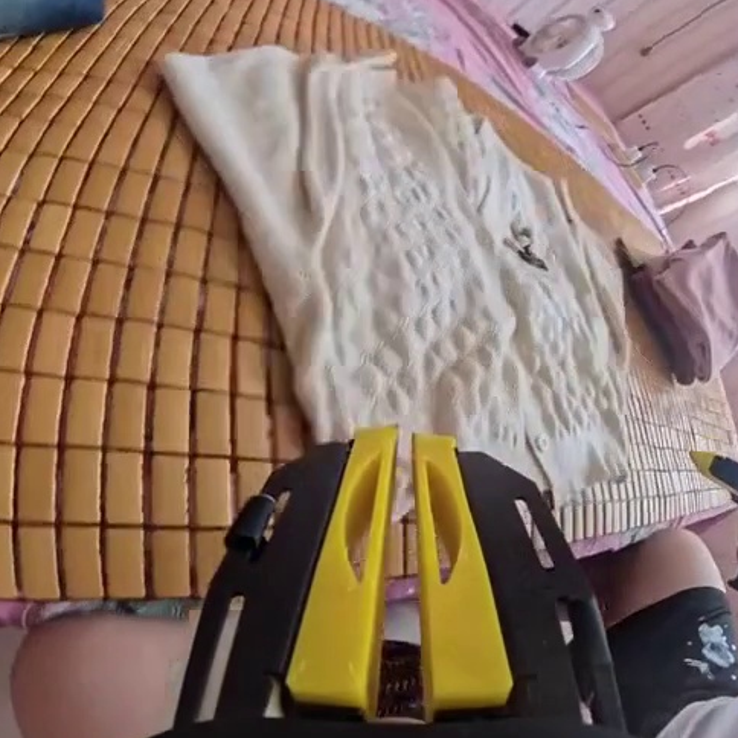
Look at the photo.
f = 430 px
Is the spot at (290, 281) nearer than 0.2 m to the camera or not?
no

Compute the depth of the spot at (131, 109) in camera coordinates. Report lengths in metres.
Roughly 0.295 m.

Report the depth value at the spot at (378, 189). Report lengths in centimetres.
Looks like 40.0 cm.

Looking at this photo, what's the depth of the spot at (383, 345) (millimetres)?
That's 322 mm.

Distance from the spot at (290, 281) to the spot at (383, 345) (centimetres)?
Around 8.2 cm, point to point.

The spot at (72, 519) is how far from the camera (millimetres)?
I'd estimate 182 mm.

